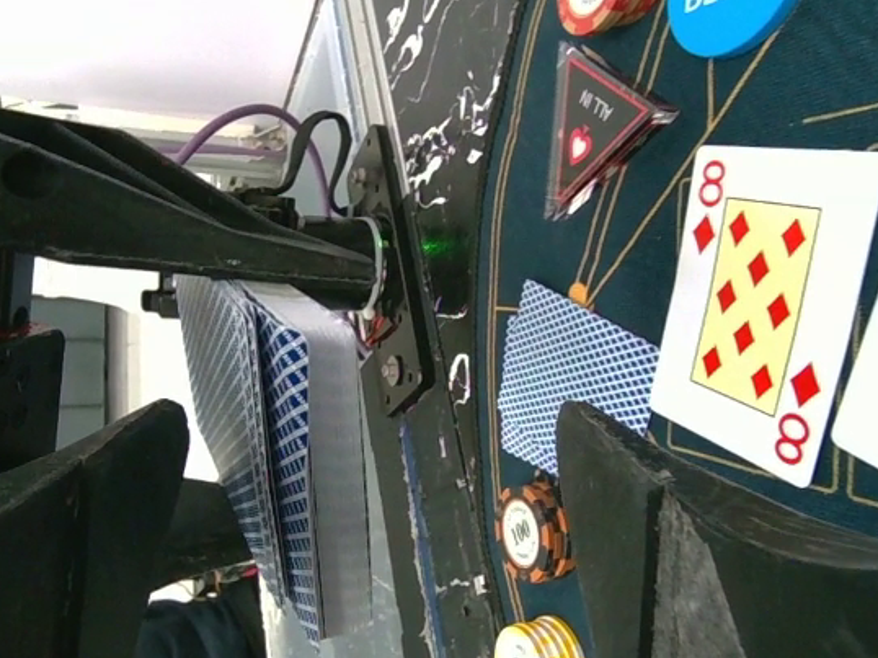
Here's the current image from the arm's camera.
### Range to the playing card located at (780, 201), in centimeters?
19.4cm

